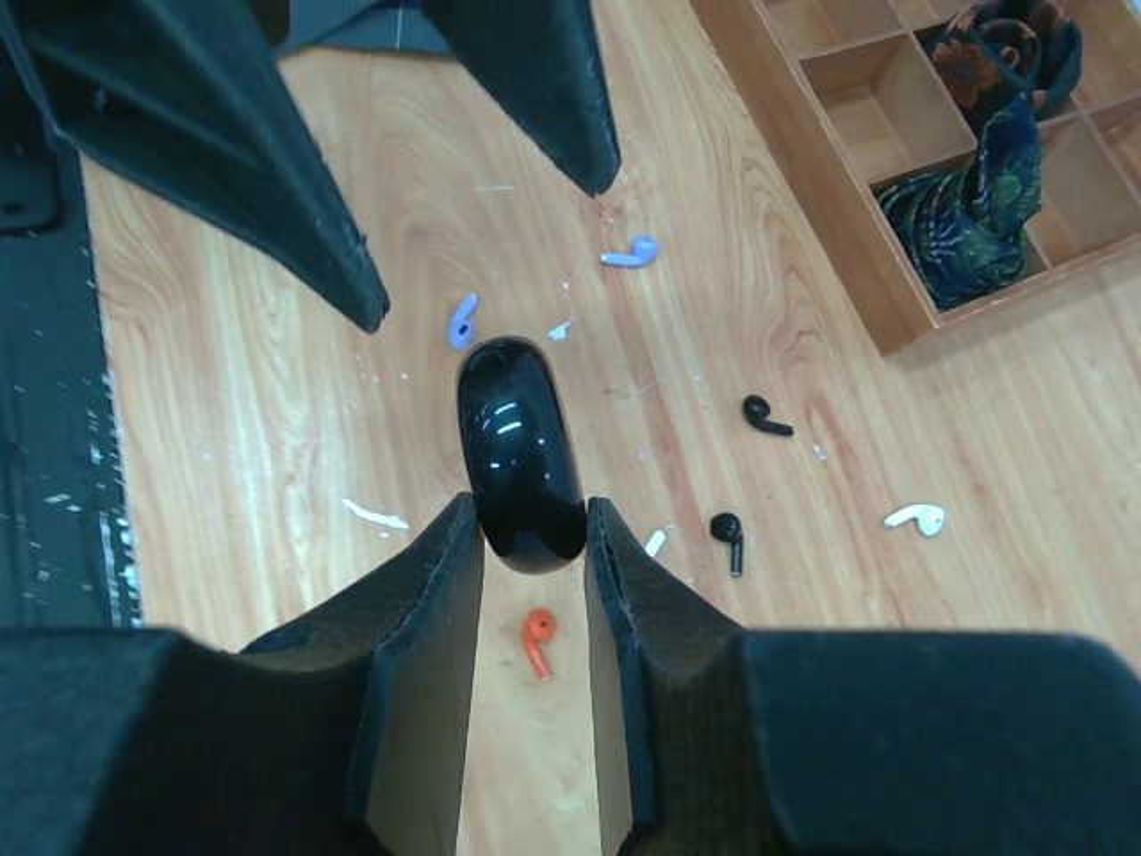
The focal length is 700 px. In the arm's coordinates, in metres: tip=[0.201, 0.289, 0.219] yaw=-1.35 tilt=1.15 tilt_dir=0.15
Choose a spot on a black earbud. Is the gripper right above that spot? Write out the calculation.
Black earbud: pixel (726, 530)
Spot straight below the gripper: (535, 514)
Gap right in the image ≈ 0.125 m
Gap up in the image ≈ 0.023 m, ignoring height (the point only appears below the landing spot because of the viewpoint)
Image right, in the arm's axes = (cos(yaw), sin(yaw)) = (cos(-1.35), sin(-1.35)) = (0.219, -0.976)
Image up, in the arm's axes = (-sin(yaw), cos(yaw)) = (0.976, 0.219)
Move = gap right × image right + gap up × image up = 0.125 × (0.219, -0.976) + 0.023 × (0.976, 0.219) = (0.050, -0.117) m
Target = tip + move = (0.201, 0.289) + (0.050, -0.117) = (0.251, 0.172) m
Distance to move = √(0.050² + (-0.117)²) = 0.127 m
Lined up (within 0.02 m)? 0.127 ≥ 0.02, so no
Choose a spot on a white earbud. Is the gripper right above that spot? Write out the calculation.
White earbud: pixel (929, 518)
Spot straight below the gripper: (535, 514)
Gap right in the image ≈ 0.245 m
Gap up in the image ≈ 0.032 m
Image right, in the arm's axes = (cos(yaw), sin(yaw)) = (cos(-1.35), sin(-1.35)) = (0.219, -0.976)
Image up, in the arm's axes = (-sin(yaw), cos(yaw)) = (0.976, 0.219)
Move = gap right × image right + gap up × image up = 0.245 × (0.219, -0.976) + 0.032 × (0.976, 0.219) = (0.085, -0.232) m
Target = tip + move = (0.201, 0.289) + (0.085, -0.232) = (0.286, 0.057) m
Distance to move = √(0.085² + (-0.232)²) = 0.247 m
Lined up (within 0.02 m)? 0.247 ≥ 0.02, so no
